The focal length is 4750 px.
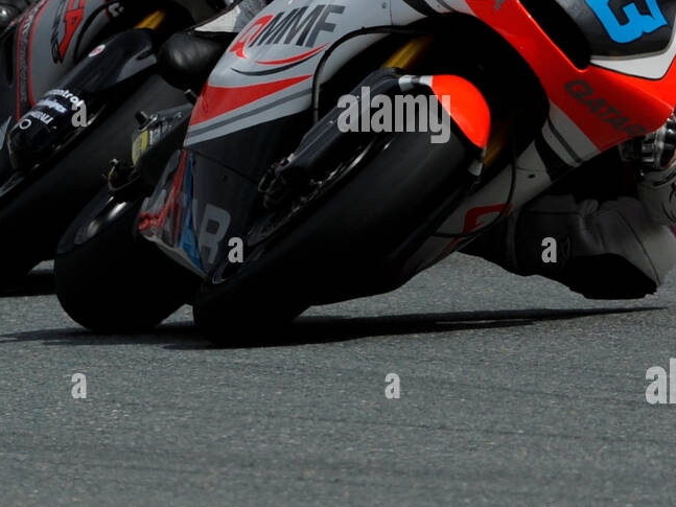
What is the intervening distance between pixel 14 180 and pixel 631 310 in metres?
1.76

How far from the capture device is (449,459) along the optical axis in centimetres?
911

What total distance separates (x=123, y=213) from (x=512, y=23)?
2033mm

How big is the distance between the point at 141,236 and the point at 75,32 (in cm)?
187

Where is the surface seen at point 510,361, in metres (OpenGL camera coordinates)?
(0.40, -0.25, -11.06)

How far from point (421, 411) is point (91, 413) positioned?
0.71 meters

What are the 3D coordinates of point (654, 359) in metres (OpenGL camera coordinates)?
(0.74, -0.25, -11.04)

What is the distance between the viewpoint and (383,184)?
33.8 feet

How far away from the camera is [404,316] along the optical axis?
1308 cm

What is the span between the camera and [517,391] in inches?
406

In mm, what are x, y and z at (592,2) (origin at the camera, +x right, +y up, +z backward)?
(561, 552, -10431)

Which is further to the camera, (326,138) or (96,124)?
(96,124)

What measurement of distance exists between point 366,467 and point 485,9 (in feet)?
5.64

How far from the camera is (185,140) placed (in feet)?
37.9

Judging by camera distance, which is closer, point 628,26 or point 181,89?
point 628,26

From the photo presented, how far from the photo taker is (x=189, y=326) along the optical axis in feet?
41.5

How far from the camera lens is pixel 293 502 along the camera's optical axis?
856 cm

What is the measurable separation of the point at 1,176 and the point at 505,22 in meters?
3.30

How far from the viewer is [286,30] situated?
11221 millimetres

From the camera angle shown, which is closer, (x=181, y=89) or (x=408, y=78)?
(x=408, y=78)

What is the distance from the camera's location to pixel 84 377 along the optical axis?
1088cm
